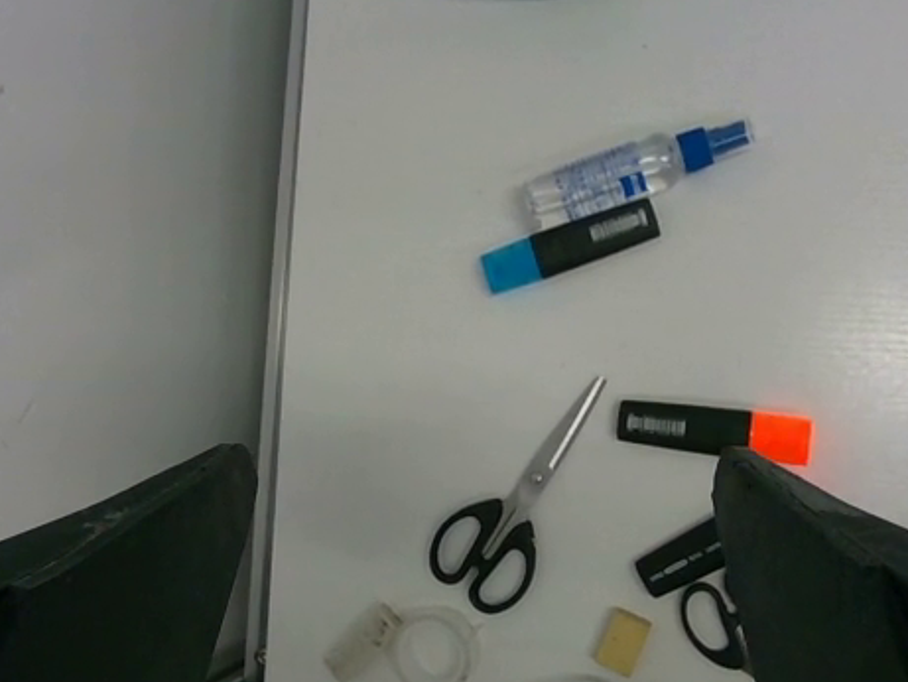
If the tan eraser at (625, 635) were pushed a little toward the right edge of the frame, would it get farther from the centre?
yes
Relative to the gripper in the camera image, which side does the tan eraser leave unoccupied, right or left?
left
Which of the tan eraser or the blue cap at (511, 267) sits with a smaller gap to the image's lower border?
the tan eraser
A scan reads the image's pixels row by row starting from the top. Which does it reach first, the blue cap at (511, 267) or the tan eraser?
the blue cap
